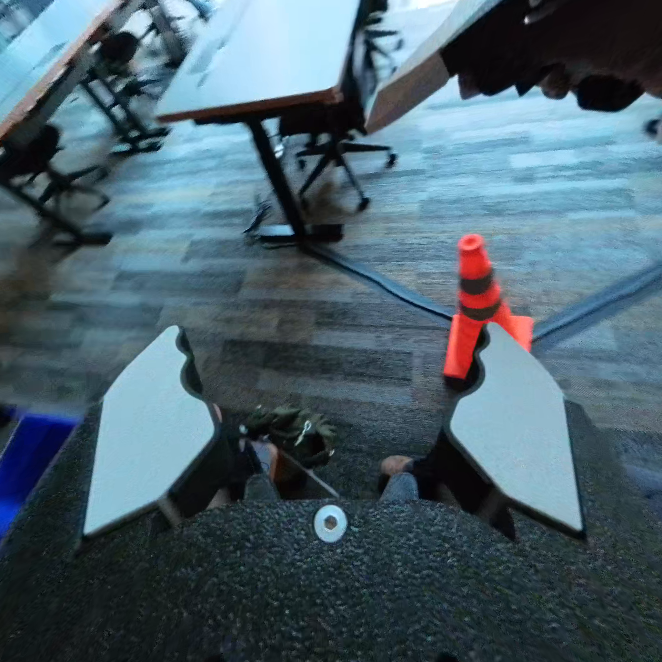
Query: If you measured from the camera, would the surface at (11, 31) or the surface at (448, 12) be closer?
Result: The surface at (448, 12).
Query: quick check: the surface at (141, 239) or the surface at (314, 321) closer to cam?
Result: The surface at (314, 321) is closer to the camera.
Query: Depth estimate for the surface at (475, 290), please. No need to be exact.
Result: 0.7 m or so.
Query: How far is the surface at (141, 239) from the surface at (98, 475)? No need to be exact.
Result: I'd say 2.5 m.
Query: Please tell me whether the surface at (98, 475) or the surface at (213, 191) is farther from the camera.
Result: That would be the surface at (213, 191).
